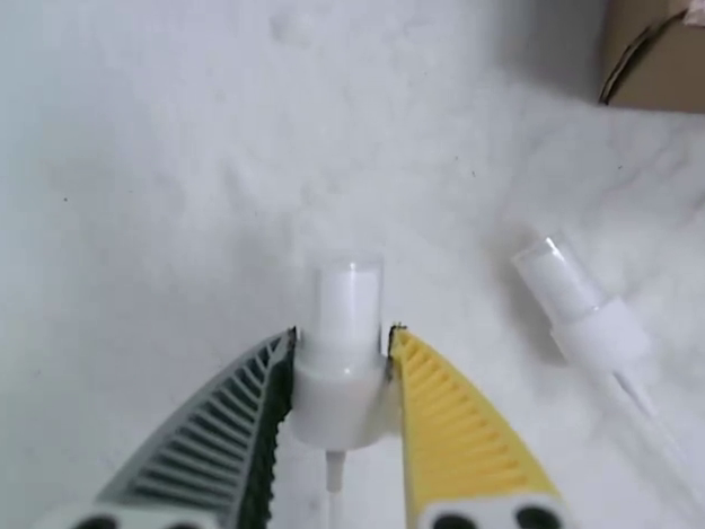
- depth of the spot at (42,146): 8 inches
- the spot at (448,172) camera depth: 7 inches
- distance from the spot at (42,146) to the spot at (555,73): 8 inches
